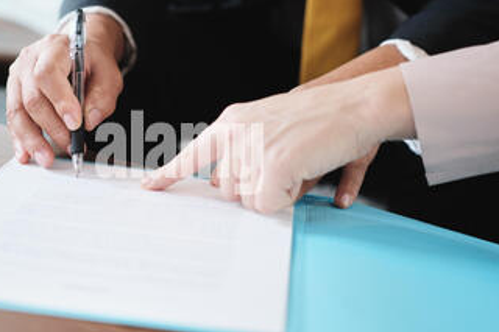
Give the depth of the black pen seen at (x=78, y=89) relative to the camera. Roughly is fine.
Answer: 21 in
